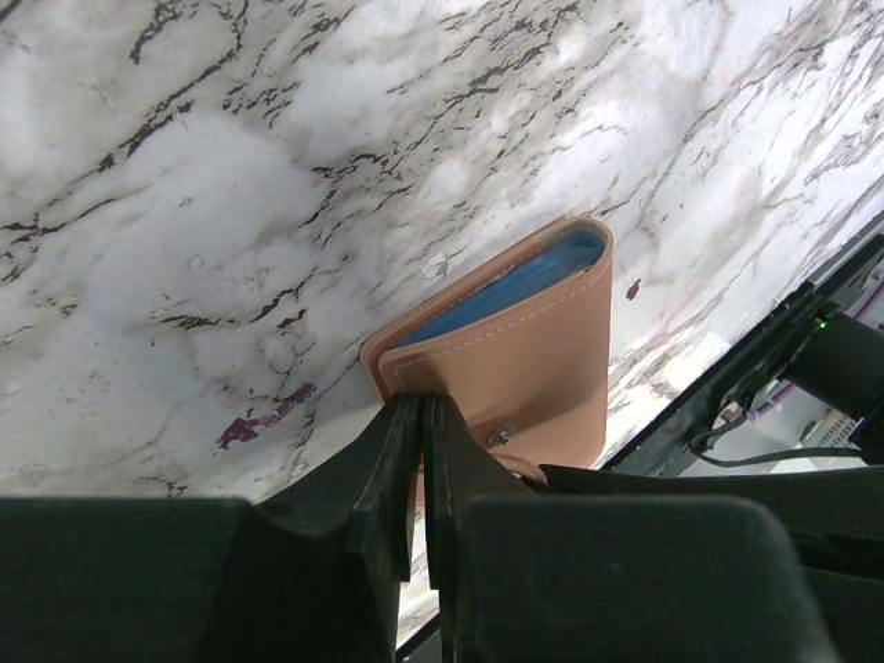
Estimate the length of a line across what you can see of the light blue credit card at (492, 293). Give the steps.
True span ≈ 6.1 cm
Edges: (402, 338), (601, 239)
Span in the image = √((601 − 402)² + (338 − 239)²) = 222 px
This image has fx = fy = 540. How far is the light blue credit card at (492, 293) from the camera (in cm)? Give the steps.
Depth = focal length × true span / span in the image = 540 × 6.1 / 222 = 14.8 cm
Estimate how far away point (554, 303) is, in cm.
14.1
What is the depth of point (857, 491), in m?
0.105
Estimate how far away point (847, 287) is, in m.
0.410
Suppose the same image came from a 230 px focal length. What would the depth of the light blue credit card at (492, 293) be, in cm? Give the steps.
Depth = focal length × true span / span in the image = 230 × 6.1 / 222 = 6.3 cm
